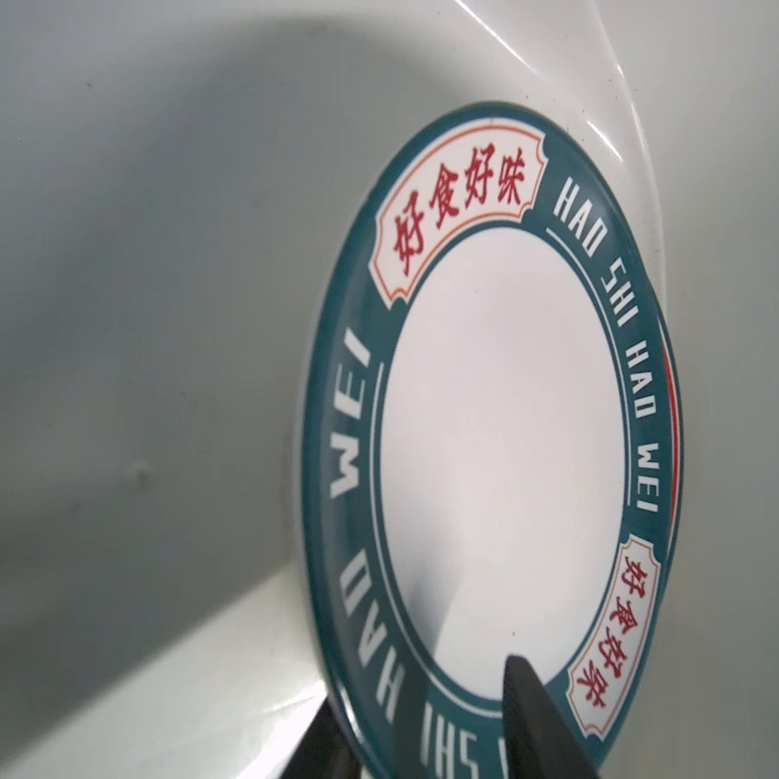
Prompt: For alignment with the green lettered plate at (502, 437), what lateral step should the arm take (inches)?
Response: right by 0.9

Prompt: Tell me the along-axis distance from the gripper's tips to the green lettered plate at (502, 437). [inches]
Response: 2.4

